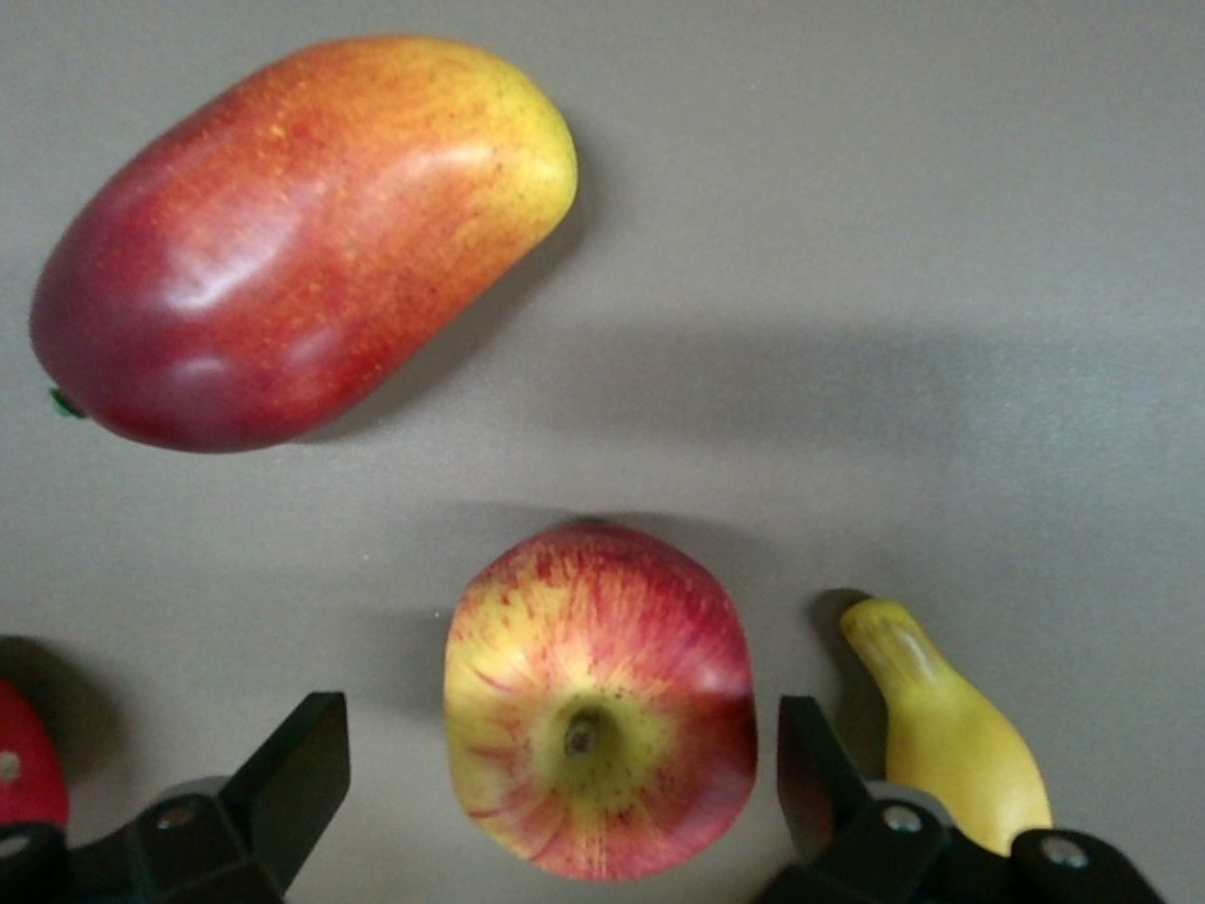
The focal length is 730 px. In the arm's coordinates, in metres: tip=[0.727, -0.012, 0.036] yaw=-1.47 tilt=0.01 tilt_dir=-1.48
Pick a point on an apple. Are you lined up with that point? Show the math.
Apple: at (599, 677)
Spot straight below the gripper: (562, 736)
Error right in the picture: about 0.008 m
Error up in the picture: about 0.023 m
Picture right, in the arm's axes = (cos(yaw), sin(yaw)) = (cos(-1.47), sin(-1.47)) = (0.101, -0.995)
Picture up, in the arm's axes = (-sin(yaw), cos(yaw)) = (0.995, 0.101)
Move = error right * picture right + error up * picture up = 0.008 * (0.101, -0.995) + 0.023 * (0.995, 0.101) = (0.024, -0.006) m
New position = tip + move = (0.727, -0.012) + (0.024, -0.006) = (0.751, -0.018) m
Length of the move = sqrt(0.024^2 + (-0.006)^2) = 0.025 m
Lined up (within 0.02 m)? 0.025 >= 0.02, so no
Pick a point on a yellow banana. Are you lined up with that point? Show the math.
Yellow banana: at (955, 748)
Spot straight below the gripper: (562, 736)
Error right in the picture: about 0.096 m
Error up in the picture: about -0.013 m
Picture right, in the arm's axes = (cos(yaw), sin(yaw)) = (cos(-1.47), sin(-1.47)) = (0.101, -0.995)
Picture up, in the arm's axes = (-sin(yaw), cos(yaw)) = (0.995, 0.101)
Move = error right * picture right + error up * picture up = 0.096 * (0.101, -0.995) + (-0.013) * (0.995, 0.101) = (-0.003, -0.097) m
New position = tip + move = (0.727, -0.012) + (-0.003, -0.097) = (0.724, -0.109) m
Length of the move = sqrt((-0.003)^2 + (-0.097)^2) = 0.097 m
Lined up (within 0.02 m)? 0.097 >= 0.02, so no
